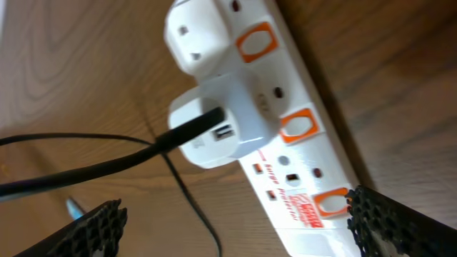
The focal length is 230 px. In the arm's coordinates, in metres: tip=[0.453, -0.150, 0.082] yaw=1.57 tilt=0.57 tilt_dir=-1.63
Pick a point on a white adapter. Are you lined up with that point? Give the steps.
White adapter: at (248, 129)
Going straight down, the gripper lands at: (283, 148)
Gap right in the image ≈ -0.009 m
Gap up in the image ≈ 0.022 m
Image right, in the arm's axes = (cos(yaw), sin(yaw)) = (cos(1.57), sin(1.57)) = (0.001, 1.000)
Image up, in the arm's axes = (-sin(yaw), cos(yaw)) = (-1.000, 0.001)
Move = gap right * image right + gap up * image up = -0.009 * (0.001, 1.000) + 0.022 * (-1.000, 0.001) = (-0.022, -0.009) m
Goal = tip + move = (0.453, -0.150) + (-0.022, -0.009) = (0.431, -0.159) m
Distance to move = sqrt((-0.022)^2 + (-0.009)^2) = 0.024 m
Lined up (within 0.02 m)? 0.024 >= 0.02, so no
